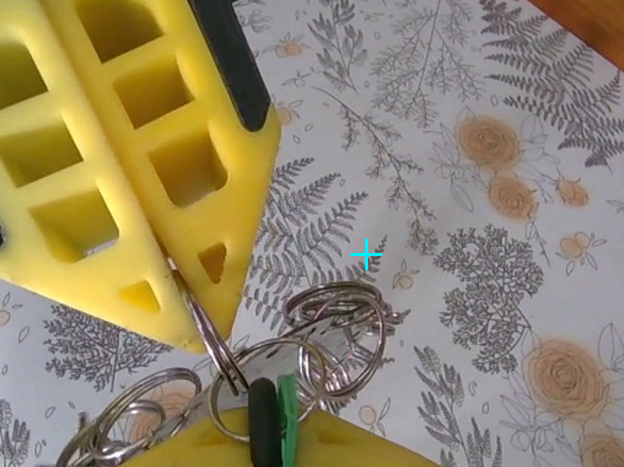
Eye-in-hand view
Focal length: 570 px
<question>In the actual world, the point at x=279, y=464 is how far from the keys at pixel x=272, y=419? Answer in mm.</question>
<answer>6</answer>
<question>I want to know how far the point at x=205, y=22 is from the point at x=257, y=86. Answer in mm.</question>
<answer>12</answer>
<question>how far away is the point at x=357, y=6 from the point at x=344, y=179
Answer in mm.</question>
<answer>150</answer>
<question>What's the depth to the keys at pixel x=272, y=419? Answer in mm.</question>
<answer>77</answer>
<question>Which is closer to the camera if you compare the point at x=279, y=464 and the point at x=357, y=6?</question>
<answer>point at x=279, y=464</answer>
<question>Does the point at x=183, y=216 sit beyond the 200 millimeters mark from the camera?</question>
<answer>No</answer>
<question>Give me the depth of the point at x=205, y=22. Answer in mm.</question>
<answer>85</answer>
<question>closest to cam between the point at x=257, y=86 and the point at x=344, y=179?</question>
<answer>point at x=257, y=86</answer>
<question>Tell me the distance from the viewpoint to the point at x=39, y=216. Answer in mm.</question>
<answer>82</answer>
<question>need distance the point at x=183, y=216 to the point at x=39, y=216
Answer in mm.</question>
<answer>21</answer>
